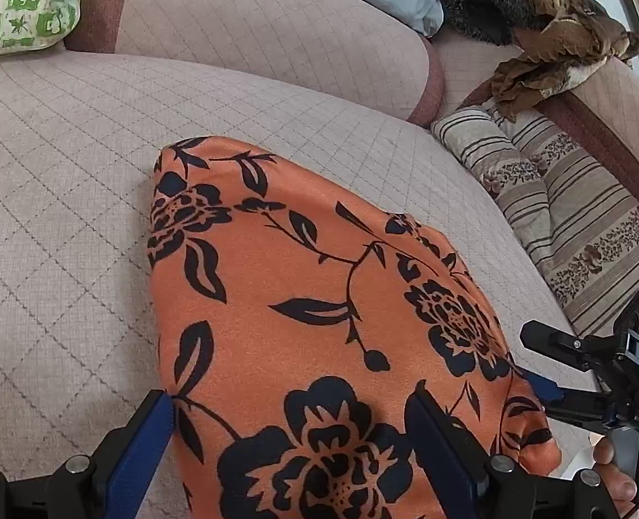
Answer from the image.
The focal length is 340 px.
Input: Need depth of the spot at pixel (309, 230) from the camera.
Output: Roughly 0.173 metres from the viewpoint.
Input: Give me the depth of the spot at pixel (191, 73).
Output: 0.402 metres or so.
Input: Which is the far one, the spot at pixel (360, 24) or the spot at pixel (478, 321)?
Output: The more distant is the spot at pixel (360, 24).
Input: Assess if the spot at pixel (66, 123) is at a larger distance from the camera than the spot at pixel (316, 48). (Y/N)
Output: N.
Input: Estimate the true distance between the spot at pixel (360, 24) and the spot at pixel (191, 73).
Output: Close to 0.362 metres.
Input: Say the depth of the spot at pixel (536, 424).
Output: The depth is 0.159 metres.
